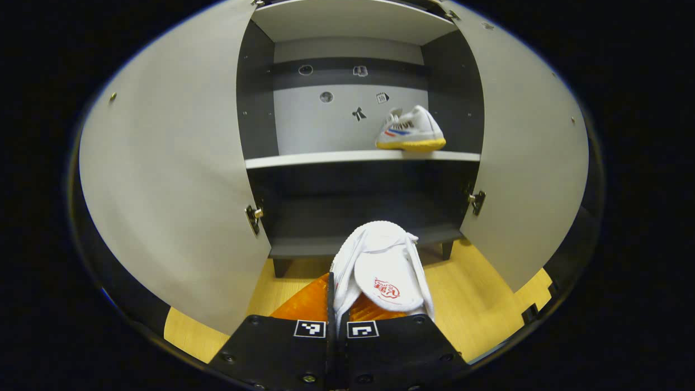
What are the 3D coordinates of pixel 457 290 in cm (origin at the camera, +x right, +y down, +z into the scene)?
(27.4, 26.3, 32.0)

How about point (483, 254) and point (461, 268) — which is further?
point (461, 268)

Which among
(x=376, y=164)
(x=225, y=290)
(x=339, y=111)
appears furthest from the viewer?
(x=376, y=164)

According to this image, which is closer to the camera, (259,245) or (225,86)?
(225,86)

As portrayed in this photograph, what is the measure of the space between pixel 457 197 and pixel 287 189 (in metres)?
0.50

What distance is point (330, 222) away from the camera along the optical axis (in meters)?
0.43

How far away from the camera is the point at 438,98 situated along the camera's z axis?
1.194 feet

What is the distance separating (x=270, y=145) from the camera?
388mm

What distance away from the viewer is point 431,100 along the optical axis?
395 mm

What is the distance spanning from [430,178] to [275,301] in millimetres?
600

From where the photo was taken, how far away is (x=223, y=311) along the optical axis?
0.14 m

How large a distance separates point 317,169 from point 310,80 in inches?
11.88

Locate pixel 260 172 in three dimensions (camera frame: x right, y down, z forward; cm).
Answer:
(-18.0, -5.4, 33.5)

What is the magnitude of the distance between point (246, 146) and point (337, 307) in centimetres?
30.3

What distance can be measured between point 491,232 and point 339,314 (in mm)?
338

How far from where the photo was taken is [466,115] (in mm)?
286

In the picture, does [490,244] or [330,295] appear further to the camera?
[490,244]

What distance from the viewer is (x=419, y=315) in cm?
6.6

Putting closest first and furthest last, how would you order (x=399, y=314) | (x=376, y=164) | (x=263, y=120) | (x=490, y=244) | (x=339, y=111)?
(x=399, y=314), (x=490, y=244), (x=263, y=120), (x=339, y=111), (x=376, y=164)

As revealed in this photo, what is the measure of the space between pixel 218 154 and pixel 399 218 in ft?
1.36

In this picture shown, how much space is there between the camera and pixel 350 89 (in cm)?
39.7

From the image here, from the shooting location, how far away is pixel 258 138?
12.50 inches

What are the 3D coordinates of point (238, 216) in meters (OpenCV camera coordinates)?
(-0.165, 0.036, 0.233)
